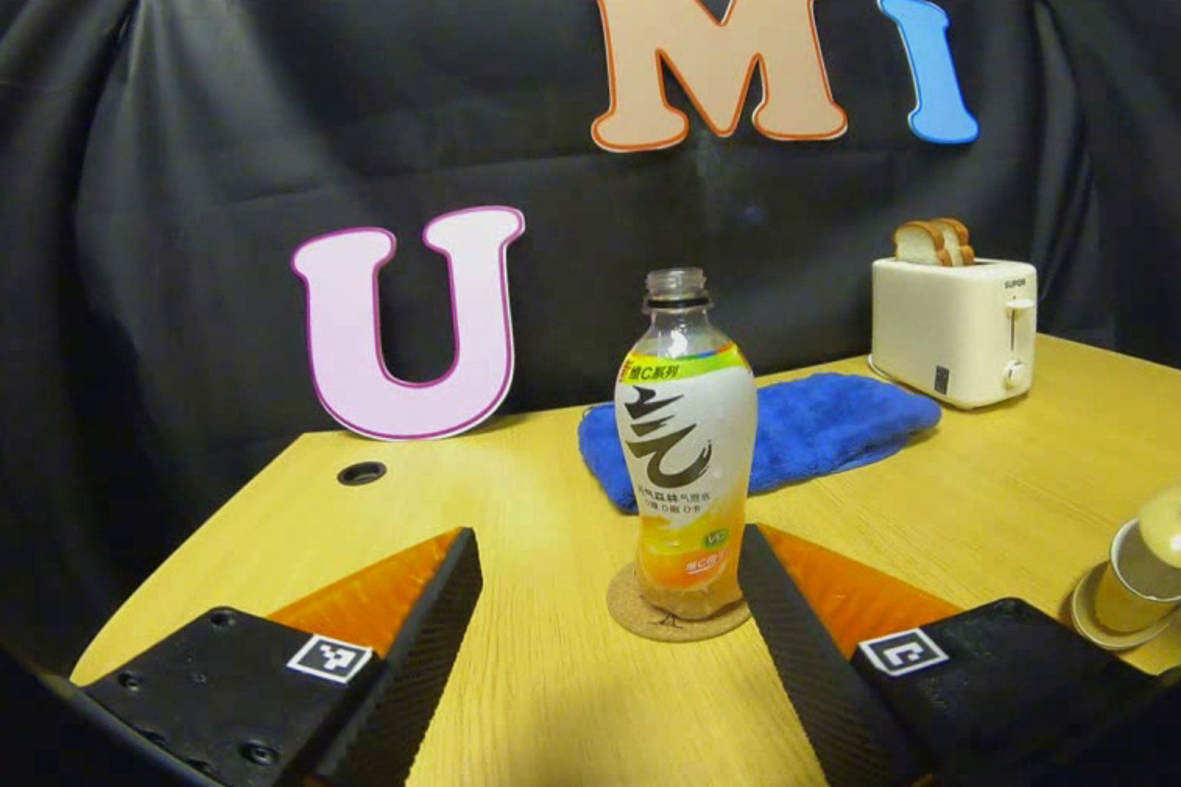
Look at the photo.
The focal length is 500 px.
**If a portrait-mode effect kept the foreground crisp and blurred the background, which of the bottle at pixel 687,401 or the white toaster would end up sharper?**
The bottle.

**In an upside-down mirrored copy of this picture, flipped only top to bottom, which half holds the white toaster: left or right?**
Right.

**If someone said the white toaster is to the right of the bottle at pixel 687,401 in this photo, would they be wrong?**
No.

